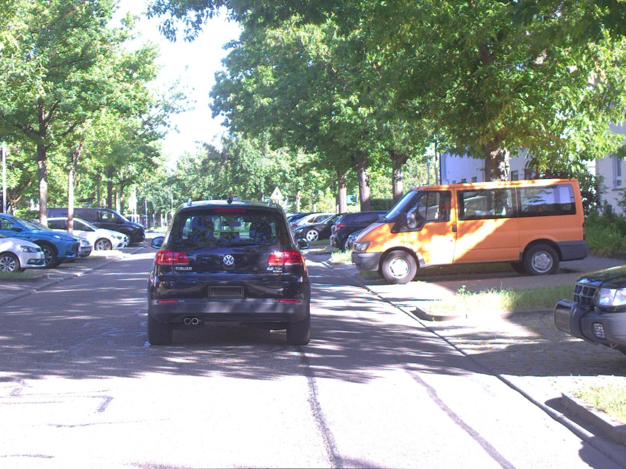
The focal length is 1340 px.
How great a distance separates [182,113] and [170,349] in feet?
216

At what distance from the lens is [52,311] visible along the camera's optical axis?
2094 centimetres

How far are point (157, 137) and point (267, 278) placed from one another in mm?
62923

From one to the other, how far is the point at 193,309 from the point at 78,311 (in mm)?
7049

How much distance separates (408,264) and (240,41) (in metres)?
35.4

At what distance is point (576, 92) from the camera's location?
90.0 feet

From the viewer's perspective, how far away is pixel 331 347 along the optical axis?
48.5 ft

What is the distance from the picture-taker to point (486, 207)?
2744 cm

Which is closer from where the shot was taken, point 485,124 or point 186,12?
point 485,124

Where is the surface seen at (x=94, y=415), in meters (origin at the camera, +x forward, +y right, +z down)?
(9.77, -1.59, 1.32)

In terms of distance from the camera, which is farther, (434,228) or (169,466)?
(434,228)

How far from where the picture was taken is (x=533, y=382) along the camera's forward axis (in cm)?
1190

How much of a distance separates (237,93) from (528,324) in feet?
159

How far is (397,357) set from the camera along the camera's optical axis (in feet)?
45.3

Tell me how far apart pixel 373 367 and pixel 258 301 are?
1.75 meters

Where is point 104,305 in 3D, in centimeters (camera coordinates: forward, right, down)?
(2117, -331, 113)

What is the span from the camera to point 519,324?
17121 millimetres

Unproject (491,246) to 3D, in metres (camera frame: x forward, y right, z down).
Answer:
(27.54, 3.66, 0.24)

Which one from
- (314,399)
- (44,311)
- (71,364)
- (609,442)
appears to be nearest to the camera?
(609,442)

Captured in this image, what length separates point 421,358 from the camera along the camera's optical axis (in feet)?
45.6

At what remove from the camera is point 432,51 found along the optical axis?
31.4 meters

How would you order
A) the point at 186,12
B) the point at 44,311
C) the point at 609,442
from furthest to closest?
the point at 186,12 → the point at 44,311 → the point at 609,442

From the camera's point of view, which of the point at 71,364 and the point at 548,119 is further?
the point at 548,119
